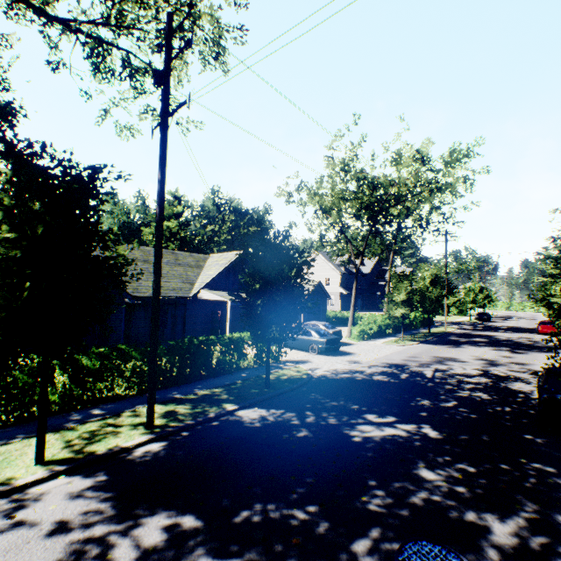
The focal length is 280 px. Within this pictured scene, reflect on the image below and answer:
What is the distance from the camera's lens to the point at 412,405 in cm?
1021

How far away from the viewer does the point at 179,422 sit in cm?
821

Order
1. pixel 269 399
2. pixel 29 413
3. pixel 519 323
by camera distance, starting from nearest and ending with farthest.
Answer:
1. pixel 29 413
2. pixel 269 399
3. pixel 519 323

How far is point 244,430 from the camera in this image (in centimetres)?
803

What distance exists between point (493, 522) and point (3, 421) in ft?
40.0

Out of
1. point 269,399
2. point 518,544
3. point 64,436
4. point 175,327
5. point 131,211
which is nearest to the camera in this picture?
point 518,544

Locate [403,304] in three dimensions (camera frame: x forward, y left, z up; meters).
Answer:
(23.58, -10.35, -2.03)

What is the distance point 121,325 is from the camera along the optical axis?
59.4 feet

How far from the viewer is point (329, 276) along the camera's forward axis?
51.7 metres

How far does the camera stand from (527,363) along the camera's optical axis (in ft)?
57.9

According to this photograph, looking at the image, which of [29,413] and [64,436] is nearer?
[64,436]

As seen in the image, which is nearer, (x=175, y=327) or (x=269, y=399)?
(x=269, y=399)

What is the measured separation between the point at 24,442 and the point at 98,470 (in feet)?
8.11

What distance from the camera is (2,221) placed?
224 inches

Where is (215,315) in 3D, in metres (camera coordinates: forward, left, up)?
(24.05, 5.60, -2.97)

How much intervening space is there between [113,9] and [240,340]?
13.6m

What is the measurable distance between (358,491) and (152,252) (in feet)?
79.6

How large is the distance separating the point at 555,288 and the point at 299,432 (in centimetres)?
1231

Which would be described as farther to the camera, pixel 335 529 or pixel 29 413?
pixel 29 413

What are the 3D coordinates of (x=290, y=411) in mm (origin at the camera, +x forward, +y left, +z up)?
(9430, -339, -4405)

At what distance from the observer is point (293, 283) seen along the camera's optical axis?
1051cm

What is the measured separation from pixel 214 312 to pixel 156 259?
16.7 m

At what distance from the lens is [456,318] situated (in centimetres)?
5412
